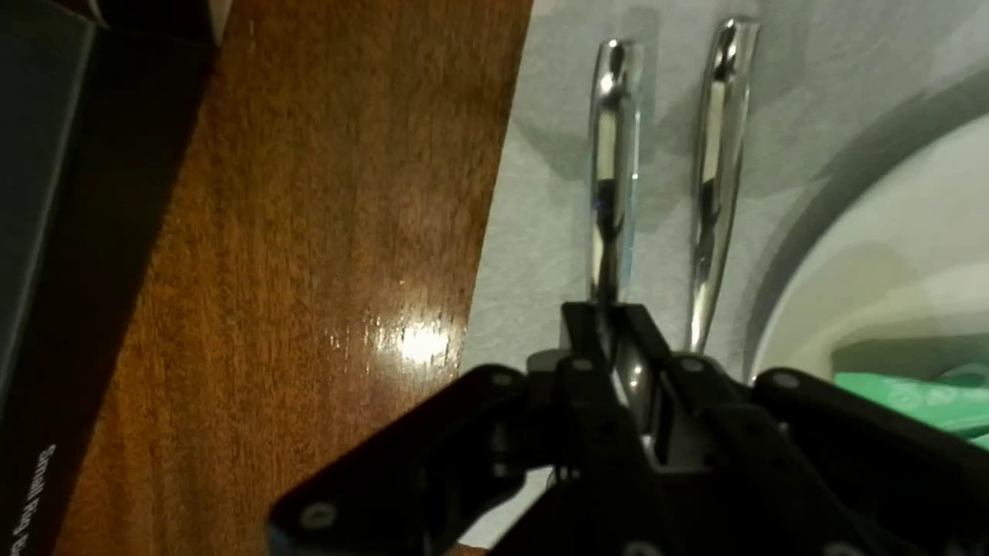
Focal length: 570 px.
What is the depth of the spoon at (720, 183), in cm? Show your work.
True size ≈ 1.6 cm
Opposite edges: (696, 181), (738, 186)
Apparent size = √((738 − 696)² + (186 − 181)²) = 42 px
Distance from the camera = focal length × true size ÷ apparent size = 570 × 1.6 ÷ 42 = 21.7 cm
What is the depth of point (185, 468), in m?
0.27
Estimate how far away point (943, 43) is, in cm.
20.2
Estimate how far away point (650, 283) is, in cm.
23.0
